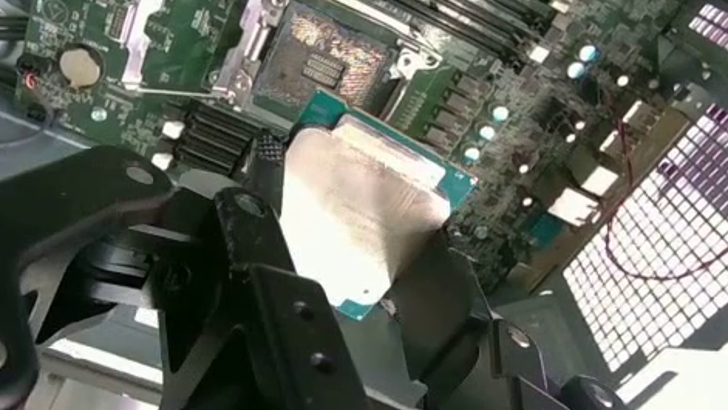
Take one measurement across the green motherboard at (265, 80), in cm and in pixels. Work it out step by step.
True span ~ 32.4 cm
Edges: (28, 80), (660, 80)
Span in the image = 660 - 28 = 632 px
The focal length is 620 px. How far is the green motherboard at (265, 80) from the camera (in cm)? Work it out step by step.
Distance = focal length * true span / span in the image = 620 * 32.4 / 632 = 31.8 cm
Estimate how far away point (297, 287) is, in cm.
9.1
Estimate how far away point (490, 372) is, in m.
0.11
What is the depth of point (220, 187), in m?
0.12
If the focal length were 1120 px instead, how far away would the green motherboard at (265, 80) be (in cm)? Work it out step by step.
Distance = focal length * true span / span in the image = 1120 * 32.4 / 632 = 57.4 cm
